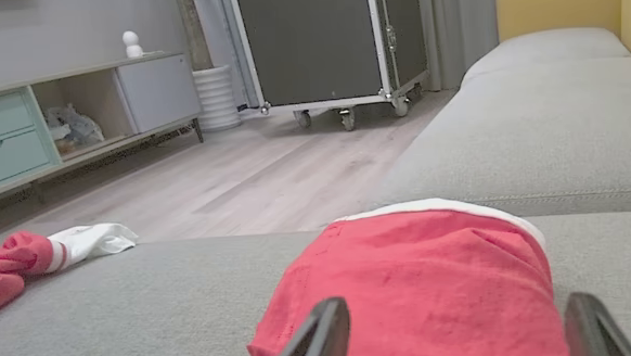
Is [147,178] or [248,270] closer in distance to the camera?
[248,270]

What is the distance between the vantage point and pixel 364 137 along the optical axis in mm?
2716

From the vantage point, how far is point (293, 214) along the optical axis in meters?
1.820

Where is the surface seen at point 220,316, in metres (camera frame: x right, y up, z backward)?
(-0.064, -0.095, -0.381)

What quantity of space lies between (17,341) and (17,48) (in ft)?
9.043

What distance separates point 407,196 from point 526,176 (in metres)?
0.155

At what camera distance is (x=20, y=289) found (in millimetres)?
526

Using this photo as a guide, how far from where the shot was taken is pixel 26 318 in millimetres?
466

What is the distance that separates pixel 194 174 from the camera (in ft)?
8.721

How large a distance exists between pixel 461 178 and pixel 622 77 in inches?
25.11

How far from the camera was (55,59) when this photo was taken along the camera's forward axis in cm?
304.1

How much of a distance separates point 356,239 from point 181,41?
3719 millimetres

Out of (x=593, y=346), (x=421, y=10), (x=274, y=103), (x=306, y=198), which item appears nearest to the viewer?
(x=593, y=346)

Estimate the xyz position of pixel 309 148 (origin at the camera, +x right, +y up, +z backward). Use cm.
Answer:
(-1.9, 13.7, -270.1)

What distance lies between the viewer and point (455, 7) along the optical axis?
3607mm

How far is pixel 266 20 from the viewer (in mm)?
2920

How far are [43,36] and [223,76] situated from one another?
0.931 meters

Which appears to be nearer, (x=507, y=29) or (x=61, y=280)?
(x=61, y=280)

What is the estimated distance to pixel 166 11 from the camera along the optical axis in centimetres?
376.3

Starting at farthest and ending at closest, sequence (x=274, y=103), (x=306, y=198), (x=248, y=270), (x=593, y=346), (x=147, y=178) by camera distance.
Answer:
(x=274, y=103), (x=147, y=178), (x=306, y=198), (x=248, y=270), (x=593, y=346)

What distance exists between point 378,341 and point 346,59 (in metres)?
2.678

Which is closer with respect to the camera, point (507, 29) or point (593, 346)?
point (593, 346)

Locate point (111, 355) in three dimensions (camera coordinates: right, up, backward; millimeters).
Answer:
(-130, -115, -369)
